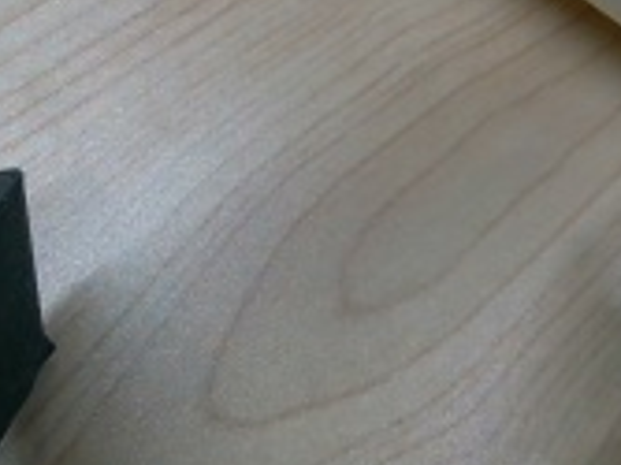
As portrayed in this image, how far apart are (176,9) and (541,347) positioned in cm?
7.6

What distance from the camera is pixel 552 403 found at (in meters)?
0.107

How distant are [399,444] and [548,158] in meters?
0.049

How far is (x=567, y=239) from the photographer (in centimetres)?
11.7

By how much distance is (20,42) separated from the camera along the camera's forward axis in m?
0.126

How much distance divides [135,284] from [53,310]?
1.1 centimetres

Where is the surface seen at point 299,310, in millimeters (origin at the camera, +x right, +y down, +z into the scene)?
(-2, 11, 110)

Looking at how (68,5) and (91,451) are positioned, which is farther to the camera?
(68,5)

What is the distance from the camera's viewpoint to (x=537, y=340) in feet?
0.361

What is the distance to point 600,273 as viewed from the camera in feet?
0.376

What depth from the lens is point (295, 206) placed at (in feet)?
0.382

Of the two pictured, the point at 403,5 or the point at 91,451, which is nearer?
the point at 91,451

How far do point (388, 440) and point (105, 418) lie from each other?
0.036 meters

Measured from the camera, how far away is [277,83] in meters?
0.125

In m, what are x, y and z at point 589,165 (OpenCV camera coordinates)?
(0.042, -0.010, 0.122)

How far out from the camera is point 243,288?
0.364 feet

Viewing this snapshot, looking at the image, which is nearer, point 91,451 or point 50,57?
point 91,451

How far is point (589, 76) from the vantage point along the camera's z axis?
0.422ft

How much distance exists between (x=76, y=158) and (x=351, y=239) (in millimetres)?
42

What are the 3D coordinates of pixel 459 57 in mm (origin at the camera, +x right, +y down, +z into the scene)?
(23, -28, 129)

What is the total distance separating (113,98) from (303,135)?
29 mm
